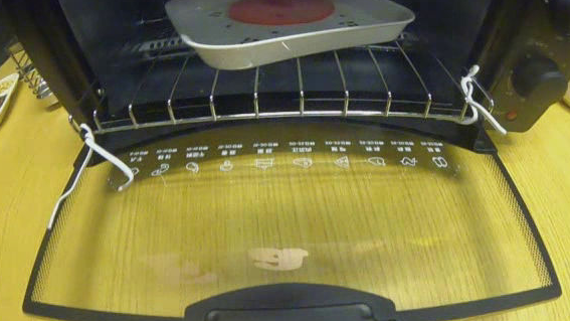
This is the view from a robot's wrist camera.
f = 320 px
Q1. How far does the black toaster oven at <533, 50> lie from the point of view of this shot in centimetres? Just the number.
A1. 14.6

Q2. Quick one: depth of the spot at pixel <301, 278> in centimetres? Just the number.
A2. 14.8

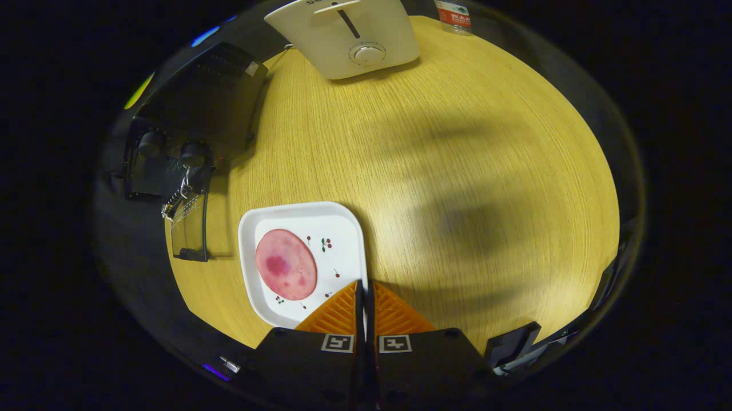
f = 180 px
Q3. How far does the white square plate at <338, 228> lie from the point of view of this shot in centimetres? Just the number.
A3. 15.3

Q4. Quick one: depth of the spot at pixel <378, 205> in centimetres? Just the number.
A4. 14.5

